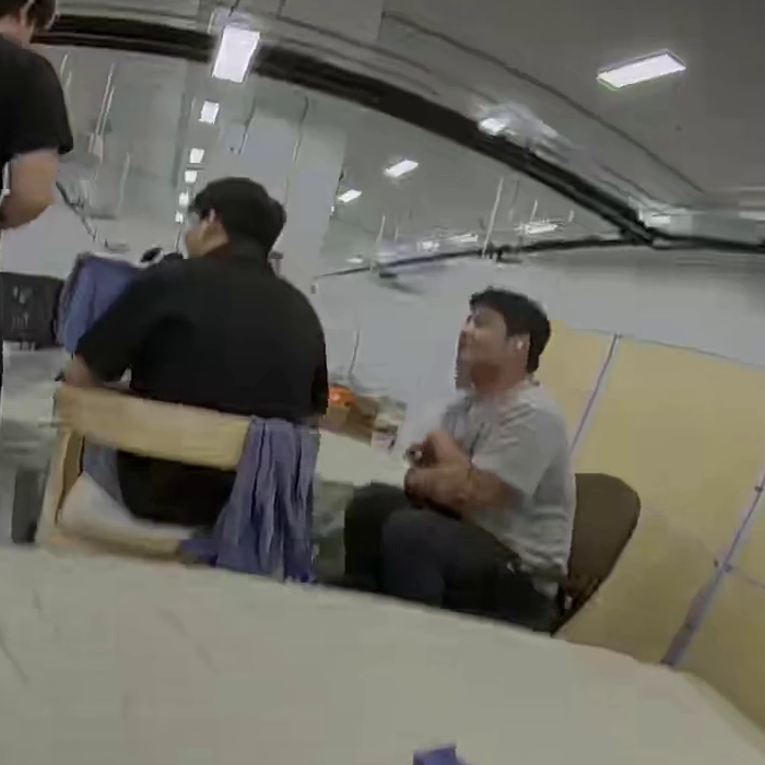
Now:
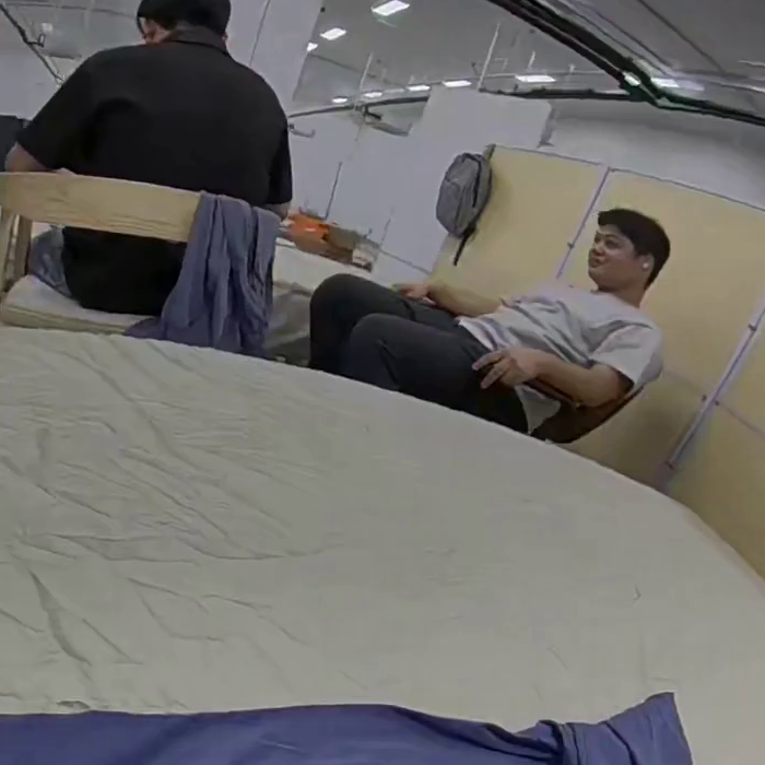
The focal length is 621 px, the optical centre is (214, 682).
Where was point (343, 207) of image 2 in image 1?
[364, 370]
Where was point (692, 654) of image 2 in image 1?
out of view
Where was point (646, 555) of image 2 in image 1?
[661, 755]
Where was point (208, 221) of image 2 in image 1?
[256, 448]
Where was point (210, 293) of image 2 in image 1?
[257, 516]
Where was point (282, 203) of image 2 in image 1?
[321, 414]
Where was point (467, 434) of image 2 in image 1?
[494, 649]
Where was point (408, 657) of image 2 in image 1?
out of view
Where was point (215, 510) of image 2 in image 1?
out of view
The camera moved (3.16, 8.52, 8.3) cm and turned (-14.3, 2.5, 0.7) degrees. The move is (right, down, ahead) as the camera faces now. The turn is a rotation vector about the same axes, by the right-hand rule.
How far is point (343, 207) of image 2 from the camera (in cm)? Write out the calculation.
Same point in image 1: (364, 370)
Lens distortion: too large to triangulate
Depth ≈ 542.5 cm
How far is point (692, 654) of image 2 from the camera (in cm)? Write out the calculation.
Same point in image 1: out of view, so can't triangulate
Depth ≈ 58.8 cm
